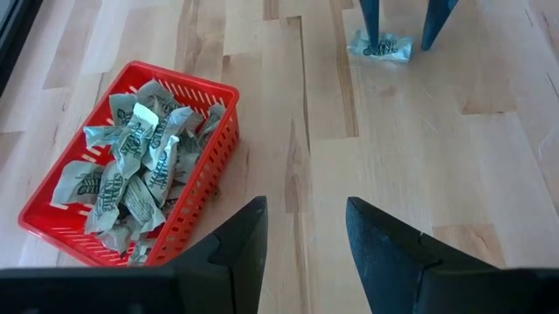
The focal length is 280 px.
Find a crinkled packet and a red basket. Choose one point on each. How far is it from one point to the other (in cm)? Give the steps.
Crinkled packet: pixel (79, 186), depth ≈ 21.1 cm
Red basket: pixel (53, 221), depth ≈ 21.0 cm
Gap across the image ≈ 3.2 cm
Depth gap = 21.1 - 21.0 = 0.1 cm
Total distance = √(gap across the image² + depth gap²) = √(3.2² + 0.1²) = 3.2 cm
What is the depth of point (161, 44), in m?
0.32
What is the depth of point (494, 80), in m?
0.25
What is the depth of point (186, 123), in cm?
22.3
